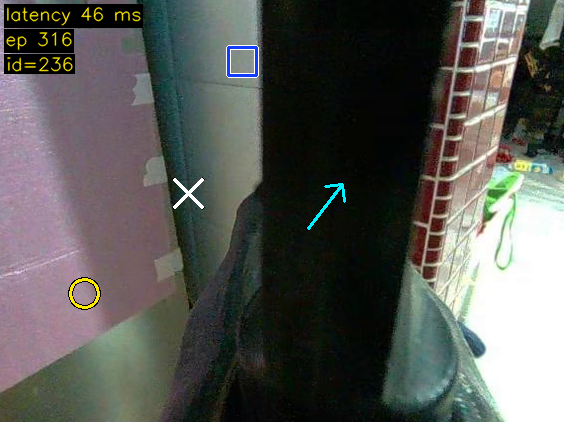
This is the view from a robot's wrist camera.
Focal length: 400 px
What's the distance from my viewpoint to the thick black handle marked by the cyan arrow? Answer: roughly 47 mm
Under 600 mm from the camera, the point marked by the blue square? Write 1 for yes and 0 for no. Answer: 1
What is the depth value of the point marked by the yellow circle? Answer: roughly 493 mm
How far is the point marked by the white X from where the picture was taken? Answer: roughly 666 mm
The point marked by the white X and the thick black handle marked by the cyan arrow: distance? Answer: roughly 641 mm
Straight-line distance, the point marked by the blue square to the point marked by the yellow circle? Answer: roughly 342 mm
